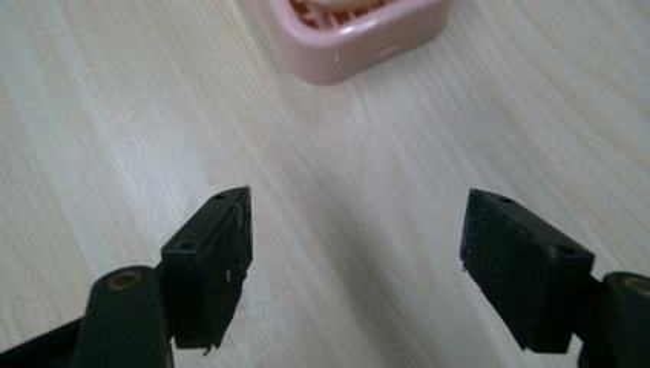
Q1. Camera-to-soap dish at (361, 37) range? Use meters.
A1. 0.136

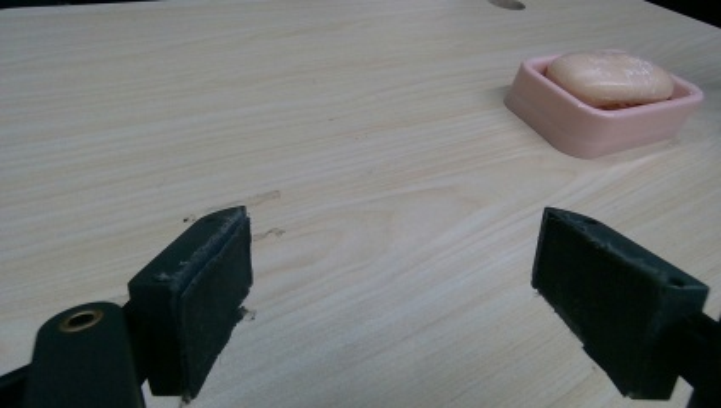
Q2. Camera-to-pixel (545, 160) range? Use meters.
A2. 0.250

